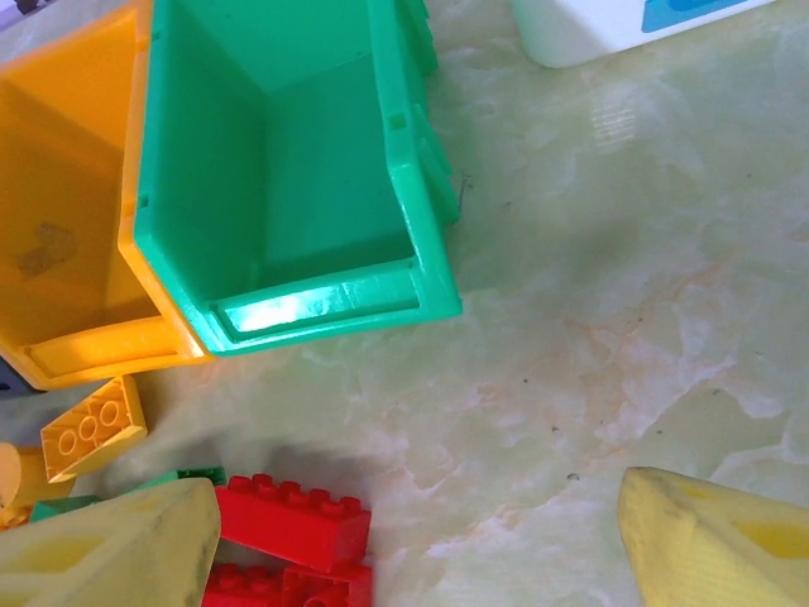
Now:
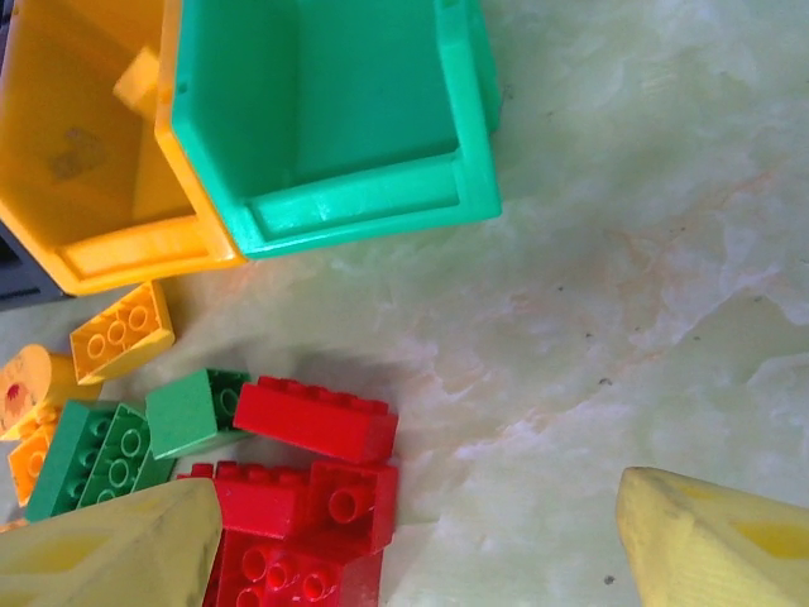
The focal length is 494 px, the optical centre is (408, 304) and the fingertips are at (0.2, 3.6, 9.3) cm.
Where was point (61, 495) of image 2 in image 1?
out of view
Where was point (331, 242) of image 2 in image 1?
[298, 340]
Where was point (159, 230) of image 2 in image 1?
[128, 329]
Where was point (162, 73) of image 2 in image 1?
[125, 185]
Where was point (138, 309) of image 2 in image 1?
[109, 404]
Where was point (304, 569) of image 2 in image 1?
out of view
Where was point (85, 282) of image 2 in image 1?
[55, 379]
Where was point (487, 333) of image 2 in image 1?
[455, 426]
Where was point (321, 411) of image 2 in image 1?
[291, 516]
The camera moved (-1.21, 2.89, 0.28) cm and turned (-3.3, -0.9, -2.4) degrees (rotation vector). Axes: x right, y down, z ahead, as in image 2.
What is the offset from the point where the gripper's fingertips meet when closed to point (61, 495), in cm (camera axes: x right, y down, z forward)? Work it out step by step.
Match in image 1: out of view, so can't triangulate
Depth ≈ 24.4 cm
Right of the camera ≈ -17.4 cm
Down from the camera ≈ 9.6 cm
From the fingertips = (right, down, depth) - fingertips = (-17.4, 9.6, 24.4) - (0.2, 3.6, 9.3) = (-17.6, 6.0, 15.1) cm
Is that point where the fingertips would close? no
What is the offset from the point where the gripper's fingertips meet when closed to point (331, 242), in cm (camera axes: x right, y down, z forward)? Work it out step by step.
Match in image 1: (298, 340)
Lens distortion: small
Without the rotation = (298, 340) rotated by (3.3, 0.9, 2.4) degrees = (306, 307)
Parallax in y = 307 - 242 = 65 px
Pixels from centre = 307 - 304 = 3 px
Depth = (focal length * move down - pixels from centre * move ahead) / parallax = (494 * 2.89 - 3 * 0.28) / 65 = (1427.66 - 0.84) / 65 = 1426.82 / 65 = 22.0 cm
Right of the camera = (x - centre x) * depth / focal length = (331 - 408) * 22.0 / 494 = -3.4 cm
Down from the camera = (y - centre y) * depth / focal length = (242 - 304) * 22.0 / 494 = -2.8 cm
From the fingertips = (right, down, depth) - fingertips = (-3.4, -2.8, 22.0) - (0.2, 3.6, 9.3) = (-3.6, -6.4, 12.7) cm
Is that point where the fingertips would close? no
